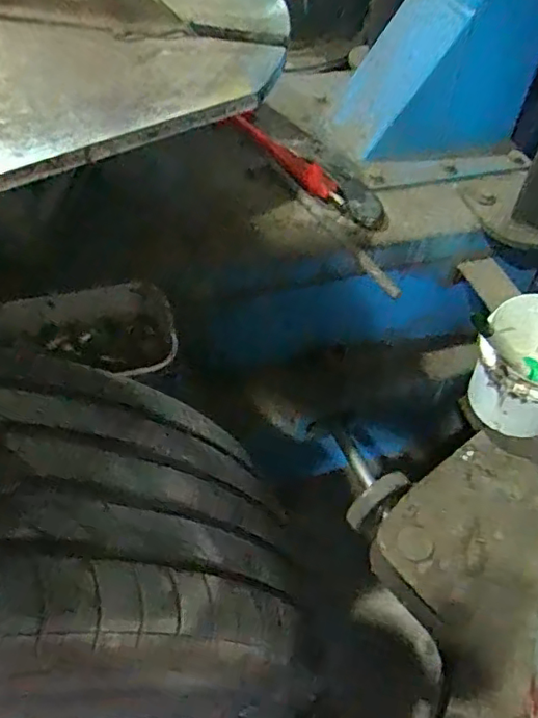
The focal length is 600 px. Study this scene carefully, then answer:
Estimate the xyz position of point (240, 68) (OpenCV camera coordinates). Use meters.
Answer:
(-0.022, -0.235, 0.494)

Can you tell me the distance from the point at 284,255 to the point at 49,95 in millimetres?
277

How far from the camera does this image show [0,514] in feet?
1.005

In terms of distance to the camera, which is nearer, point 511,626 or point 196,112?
point 196,112

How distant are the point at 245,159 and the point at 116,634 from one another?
55.5 cm

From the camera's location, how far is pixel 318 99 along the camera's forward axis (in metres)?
0.811

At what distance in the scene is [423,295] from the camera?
0.723m

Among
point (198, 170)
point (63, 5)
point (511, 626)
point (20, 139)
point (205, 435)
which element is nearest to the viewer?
point (20, 139)

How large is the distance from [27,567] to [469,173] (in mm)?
662

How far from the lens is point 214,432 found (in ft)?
1.602

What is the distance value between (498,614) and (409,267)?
0.387m

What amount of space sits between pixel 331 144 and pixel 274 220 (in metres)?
0.169

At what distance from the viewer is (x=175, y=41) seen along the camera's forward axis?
0.512m

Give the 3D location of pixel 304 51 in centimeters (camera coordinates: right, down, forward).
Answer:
(6.6, -55.6, 109.9)

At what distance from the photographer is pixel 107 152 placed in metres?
0.422

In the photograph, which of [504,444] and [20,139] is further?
[504,444]

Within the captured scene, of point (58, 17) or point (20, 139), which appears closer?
point (20, 139)

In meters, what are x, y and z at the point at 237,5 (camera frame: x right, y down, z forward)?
(-0.030, -0.339, 0.589)

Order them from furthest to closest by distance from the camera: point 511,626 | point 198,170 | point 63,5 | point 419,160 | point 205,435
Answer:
point 419,160 > point 198,170 > point 511,626 > point 63,5 > point 205,435

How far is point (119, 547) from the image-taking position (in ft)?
1.103

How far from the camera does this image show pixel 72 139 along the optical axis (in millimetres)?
411

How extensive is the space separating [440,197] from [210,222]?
27.7cm

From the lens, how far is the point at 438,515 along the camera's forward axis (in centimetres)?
65.0
